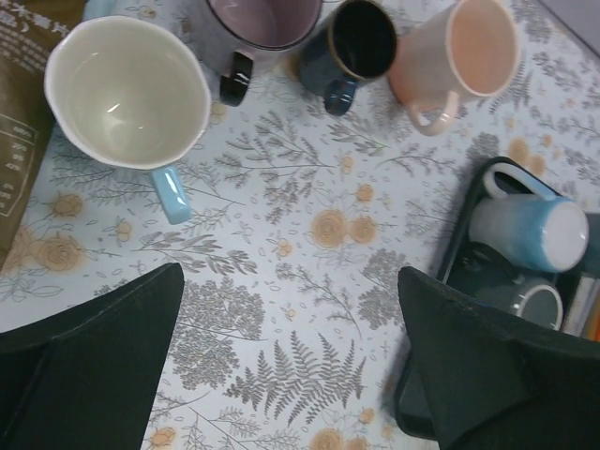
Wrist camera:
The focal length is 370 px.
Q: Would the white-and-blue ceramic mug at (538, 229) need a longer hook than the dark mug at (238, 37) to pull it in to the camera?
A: yes
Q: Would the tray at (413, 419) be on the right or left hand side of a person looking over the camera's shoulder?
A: right
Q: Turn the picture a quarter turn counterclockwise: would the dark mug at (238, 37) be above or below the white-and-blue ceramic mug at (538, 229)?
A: below
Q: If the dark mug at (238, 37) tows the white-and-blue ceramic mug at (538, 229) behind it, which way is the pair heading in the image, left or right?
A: left
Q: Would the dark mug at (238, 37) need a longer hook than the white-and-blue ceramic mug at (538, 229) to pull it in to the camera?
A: no
